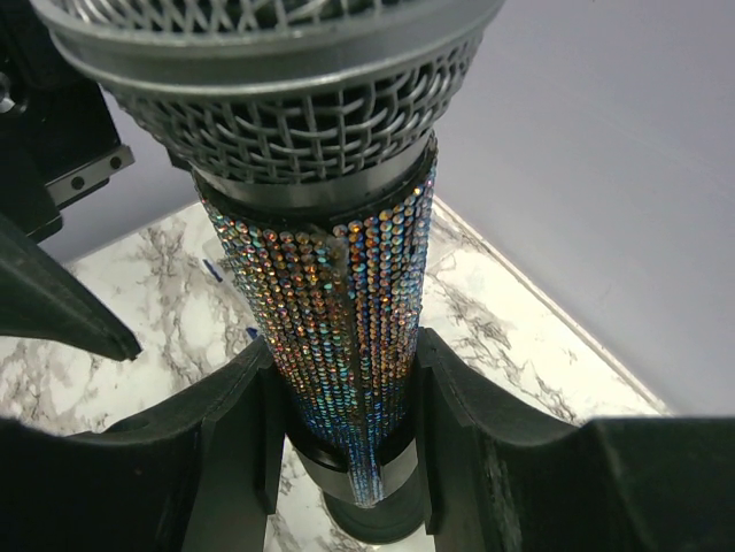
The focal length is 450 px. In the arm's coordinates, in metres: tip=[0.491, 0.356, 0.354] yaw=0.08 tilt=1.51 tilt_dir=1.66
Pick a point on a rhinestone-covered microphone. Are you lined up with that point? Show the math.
Rhinestone-covered microphone: pixel (300, 106)
Where the gripper would land if it went straight down: (384, 515)
Error right in the image: about 0.003 m
Error up in the image: about -0.026 m, after correcting for the viewing angle (in raw pixels, the point is above the landing spot)
Image right, in the arm's axes = (cos(yaw), sin(yaw)) = (cos(0.08), sin(0.08)) = (0.997, 0.080)
Image up, in the arm's axes = (-sin(yaw), cos(yaw)) = (-0.080, 0.997)
Move = error right * image right + error up * image up = 0.003 * (0.997, 0.080) + (-0.026) * (-0.080, 0.997) = (0.005, -0.026) m
Goal = tip + move = (0.491, 0.356) + (0.005, -0.026) = (0.496, 0.330) m
Distance to move = sqrt(0.005^2 + (-0.026)^2) = 0.026 m
Lined up (within 0.02 m)? 0.026 >= 0.02, so no
